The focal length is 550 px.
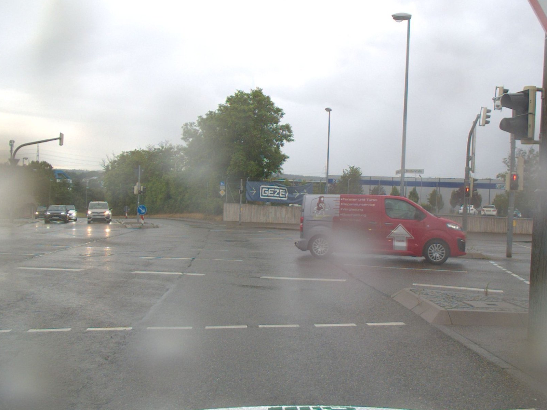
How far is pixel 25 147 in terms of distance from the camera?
41.7 m

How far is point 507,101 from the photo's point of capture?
6437 millimetres

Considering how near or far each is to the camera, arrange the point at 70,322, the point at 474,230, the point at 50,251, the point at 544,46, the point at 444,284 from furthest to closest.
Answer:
the point at 474,230 → the point at 50,251 → the point at 444,284 → the point at 70,322 → the point at 544,46

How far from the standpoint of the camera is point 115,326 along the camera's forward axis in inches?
271

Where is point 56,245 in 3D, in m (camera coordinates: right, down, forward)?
(-8.15, 1.45, 20.86)

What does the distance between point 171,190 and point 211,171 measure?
28513mm

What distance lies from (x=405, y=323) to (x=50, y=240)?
64.6 ft

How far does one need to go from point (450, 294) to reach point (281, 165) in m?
41.2

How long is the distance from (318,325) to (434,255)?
929 centimetres

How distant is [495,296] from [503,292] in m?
1.60

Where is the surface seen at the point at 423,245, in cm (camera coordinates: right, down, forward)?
(424, 108, 1552)

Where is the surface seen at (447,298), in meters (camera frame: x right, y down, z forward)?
(2.61, 1.35, 8.27)

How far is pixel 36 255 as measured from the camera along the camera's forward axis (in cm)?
1695

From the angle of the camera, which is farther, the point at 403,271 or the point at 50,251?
the point at 50,251

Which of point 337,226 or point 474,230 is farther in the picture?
point 474,230

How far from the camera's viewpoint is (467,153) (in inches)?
1229

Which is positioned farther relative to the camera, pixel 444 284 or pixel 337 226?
pixel 337 226

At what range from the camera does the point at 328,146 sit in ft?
129

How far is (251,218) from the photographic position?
44.9 m

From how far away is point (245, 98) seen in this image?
4895 centimetres

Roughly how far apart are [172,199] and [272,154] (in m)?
32.0

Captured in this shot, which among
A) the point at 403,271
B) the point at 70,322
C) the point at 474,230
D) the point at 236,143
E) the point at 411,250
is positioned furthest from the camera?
the point at 236,143

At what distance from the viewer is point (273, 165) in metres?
49.8
